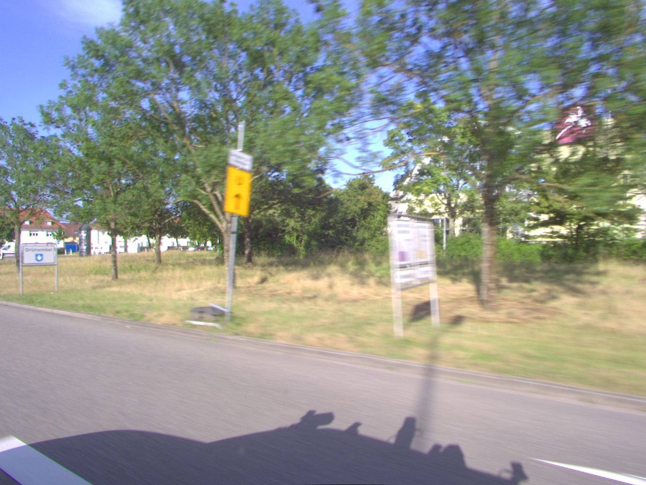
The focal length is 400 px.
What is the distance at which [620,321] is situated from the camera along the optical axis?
24.1ft

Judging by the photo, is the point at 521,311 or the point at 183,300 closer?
the point at 521,311

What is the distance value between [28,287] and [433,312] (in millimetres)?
14344

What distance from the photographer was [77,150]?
1924 cm

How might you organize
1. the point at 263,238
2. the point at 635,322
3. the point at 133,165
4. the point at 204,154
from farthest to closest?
1. the point at 263,238
2. the point at 133,165
3. the point at 204,154
4. the point at 635,322

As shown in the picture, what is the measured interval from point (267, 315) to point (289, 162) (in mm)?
3273

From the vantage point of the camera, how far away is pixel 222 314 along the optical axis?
7.94 metres

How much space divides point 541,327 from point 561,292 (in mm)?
4764

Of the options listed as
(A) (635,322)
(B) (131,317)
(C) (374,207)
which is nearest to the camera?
(A) (635,322)

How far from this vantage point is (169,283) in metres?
16.1

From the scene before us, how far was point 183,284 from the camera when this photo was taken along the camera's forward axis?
15762 millimetres

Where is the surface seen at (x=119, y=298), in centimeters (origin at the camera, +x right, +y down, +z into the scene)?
(-608, 160, 1223)

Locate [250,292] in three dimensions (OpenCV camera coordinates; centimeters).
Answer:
(-253, 168, 1416)

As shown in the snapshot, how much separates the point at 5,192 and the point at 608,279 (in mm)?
30429

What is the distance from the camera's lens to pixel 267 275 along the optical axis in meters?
17.7

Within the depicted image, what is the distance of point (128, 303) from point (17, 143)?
20.3 meters

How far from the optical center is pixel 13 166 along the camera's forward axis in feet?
95.2

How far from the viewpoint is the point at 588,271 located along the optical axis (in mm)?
14532

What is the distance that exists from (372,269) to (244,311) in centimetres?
1121

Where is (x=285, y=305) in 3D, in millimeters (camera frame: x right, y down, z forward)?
(-973, 1596, 10453)

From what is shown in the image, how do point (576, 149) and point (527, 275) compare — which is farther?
point (527, 275)

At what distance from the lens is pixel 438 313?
9.03 metres
